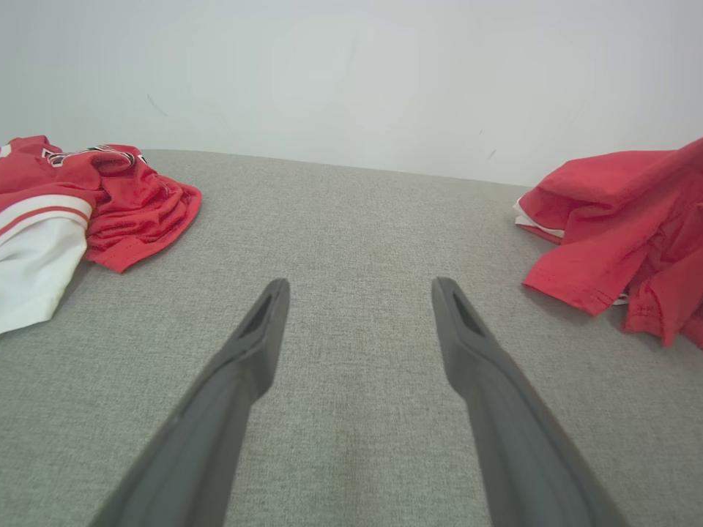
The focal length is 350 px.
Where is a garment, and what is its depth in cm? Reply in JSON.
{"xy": [678, 234], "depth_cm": 24.7}
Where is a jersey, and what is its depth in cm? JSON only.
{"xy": [11, 212], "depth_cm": 23.0}
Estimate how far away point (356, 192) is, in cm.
40.0
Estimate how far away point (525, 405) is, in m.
0.067
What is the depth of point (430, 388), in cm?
21.2
